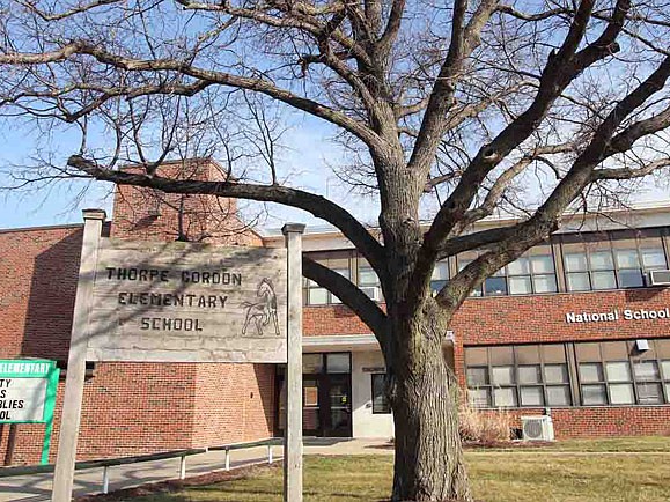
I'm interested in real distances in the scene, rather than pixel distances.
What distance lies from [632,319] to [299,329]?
16.0 m

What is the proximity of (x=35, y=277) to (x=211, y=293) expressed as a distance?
1480 centimetres

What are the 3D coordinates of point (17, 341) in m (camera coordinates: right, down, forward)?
(-9.59, 2.75, 18.28)

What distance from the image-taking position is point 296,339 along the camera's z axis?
643 centimetres

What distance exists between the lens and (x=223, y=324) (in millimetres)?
6313

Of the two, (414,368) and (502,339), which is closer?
(414,368)

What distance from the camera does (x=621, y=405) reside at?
726 inches

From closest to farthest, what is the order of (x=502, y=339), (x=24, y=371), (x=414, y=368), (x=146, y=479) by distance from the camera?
1. (x=414, y=368)
2. (x=146, y=479)
3. (x=24, y=371)
4. (x=502, y=339)

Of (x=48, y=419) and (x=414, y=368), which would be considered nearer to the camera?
(x=414, y=368)

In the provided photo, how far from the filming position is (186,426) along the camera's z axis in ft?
51.9

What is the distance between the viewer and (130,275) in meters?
6.25

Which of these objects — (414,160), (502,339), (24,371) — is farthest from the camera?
(502,339)

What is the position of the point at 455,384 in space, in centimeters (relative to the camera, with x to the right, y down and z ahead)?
(133, 148, 670)

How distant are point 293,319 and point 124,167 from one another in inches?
132

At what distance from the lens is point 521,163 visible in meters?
8.34

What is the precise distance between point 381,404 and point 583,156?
1593 centimetres

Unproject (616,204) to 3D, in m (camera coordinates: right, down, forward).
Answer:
(4.26, -0.71, 9.19)

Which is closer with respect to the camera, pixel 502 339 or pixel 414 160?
pixel 414 160

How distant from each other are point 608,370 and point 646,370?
110cm

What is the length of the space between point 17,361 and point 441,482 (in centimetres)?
1282

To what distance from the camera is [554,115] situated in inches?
332

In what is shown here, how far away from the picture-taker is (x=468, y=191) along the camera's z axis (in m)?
5.52

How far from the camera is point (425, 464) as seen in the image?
6.03 m
